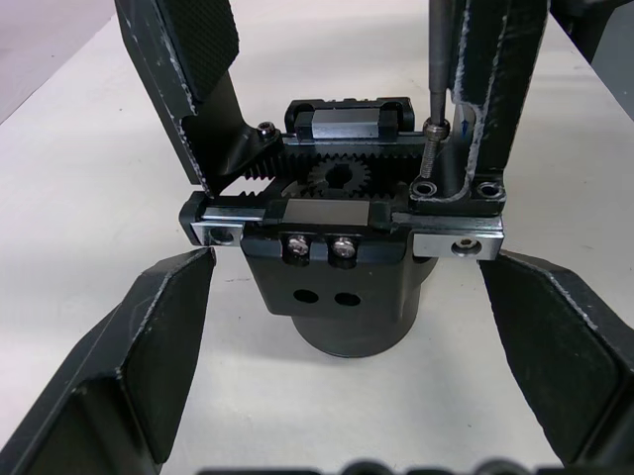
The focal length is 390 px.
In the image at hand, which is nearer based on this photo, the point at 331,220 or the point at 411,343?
the point at 331,220

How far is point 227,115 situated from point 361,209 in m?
0.045

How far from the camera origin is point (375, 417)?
12.2 centimetres

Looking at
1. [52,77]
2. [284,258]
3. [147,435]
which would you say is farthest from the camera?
[52,77]

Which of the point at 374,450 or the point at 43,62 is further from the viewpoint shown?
the point at 43,62

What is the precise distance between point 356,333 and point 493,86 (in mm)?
82

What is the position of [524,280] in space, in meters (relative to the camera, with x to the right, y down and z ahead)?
(0.042, 0.010, 0.081)

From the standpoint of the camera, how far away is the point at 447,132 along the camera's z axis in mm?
93

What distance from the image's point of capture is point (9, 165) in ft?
0.816

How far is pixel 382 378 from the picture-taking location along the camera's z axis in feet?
0.425

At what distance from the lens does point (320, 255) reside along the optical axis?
0.274ft

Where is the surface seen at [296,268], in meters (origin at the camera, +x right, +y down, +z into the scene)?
(-0.005, 0.008, 0.087)

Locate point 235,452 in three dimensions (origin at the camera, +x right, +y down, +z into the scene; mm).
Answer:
(-26, 68, 120)

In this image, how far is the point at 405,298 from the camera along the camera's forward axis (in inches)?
3.69

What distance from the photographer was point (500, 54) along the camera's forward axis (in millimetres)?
61

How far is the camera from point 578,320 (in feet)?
0.213

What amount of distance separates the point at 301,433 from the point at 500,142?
101 millimetres

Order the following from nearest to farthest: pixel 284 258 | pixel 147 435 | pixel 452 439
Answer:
1. pixel 147 435
2. pixel 284 258
3. pixel 452 439

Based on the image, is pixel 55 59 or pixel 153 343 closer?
pixel 153 343

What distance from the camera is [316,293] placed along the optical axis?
0.094 metres

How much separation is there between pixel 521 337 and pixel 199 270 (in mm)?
73

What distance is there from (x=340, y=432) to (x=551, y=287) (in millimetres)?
79

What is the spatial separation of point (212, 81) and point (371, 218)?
0.044 m
